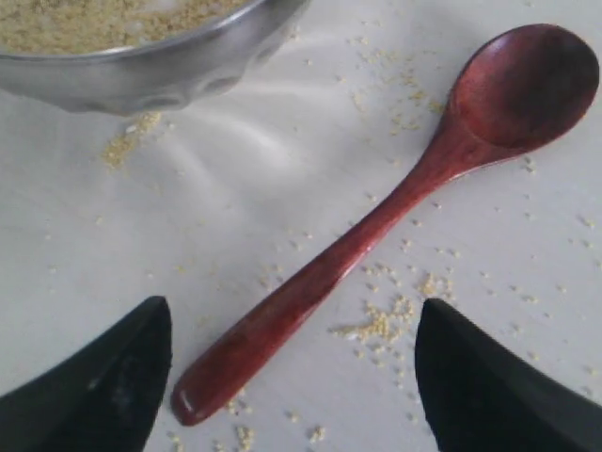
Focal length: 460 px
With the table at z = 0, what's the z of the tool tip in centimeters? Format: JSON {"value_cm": 3.1}
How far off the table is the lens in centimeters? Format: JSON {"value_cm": 15.5}
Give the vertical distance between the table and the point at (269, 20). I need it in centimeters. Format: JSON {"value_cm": 5.7}
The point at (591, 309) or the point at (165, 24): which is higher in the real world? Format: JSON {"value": "point at (165, 24)"}
